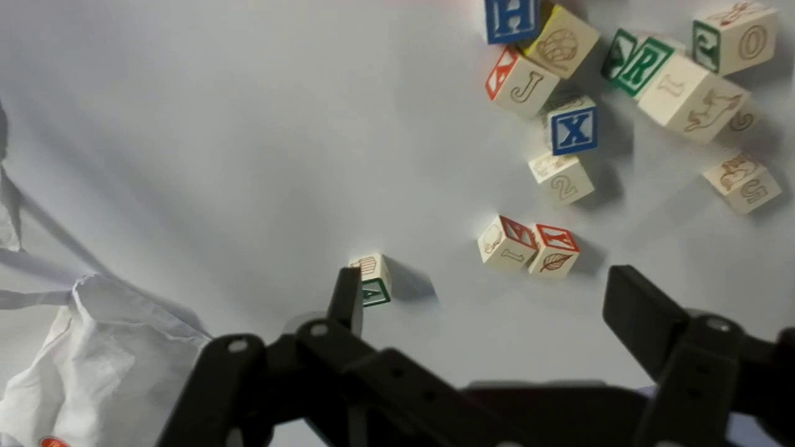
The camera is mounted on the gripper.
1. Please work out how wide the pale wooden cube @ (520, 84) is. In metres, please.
approximately 0.038 m
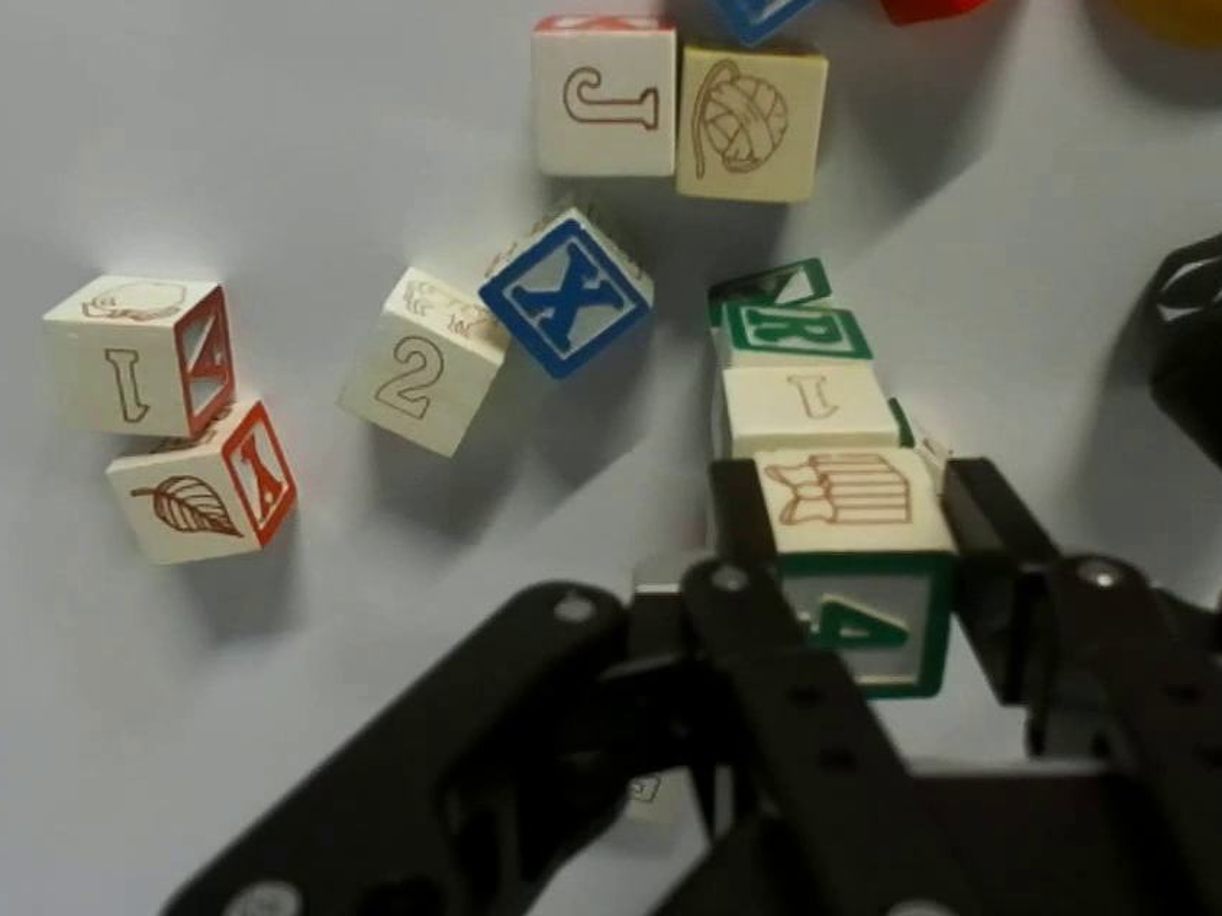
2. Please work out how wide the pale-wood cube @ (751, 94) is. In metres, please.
approximately 0.030 m
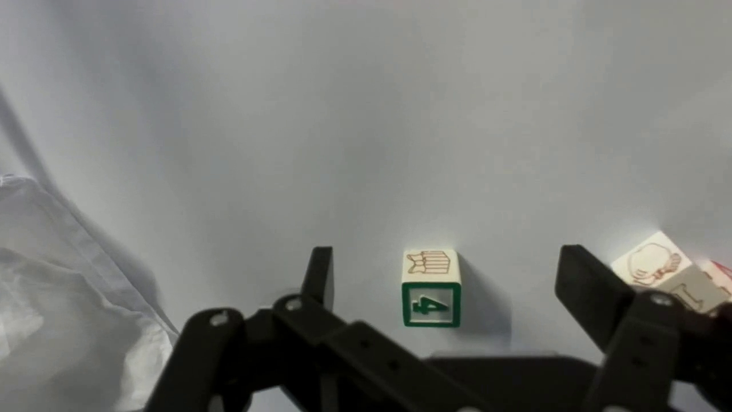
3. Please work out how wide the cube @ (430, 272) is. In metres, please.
approximately 0.028 m
